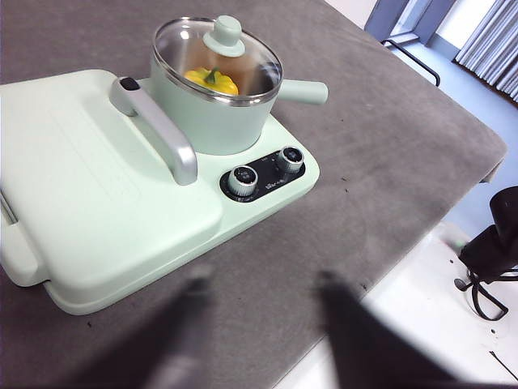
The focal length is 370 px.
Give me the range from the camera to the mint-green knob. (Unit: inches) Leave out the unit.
16.2
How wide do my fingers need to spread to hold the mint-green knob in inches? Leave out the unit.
1.6
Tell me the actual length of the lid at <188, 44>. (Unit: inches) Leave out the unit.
6.1
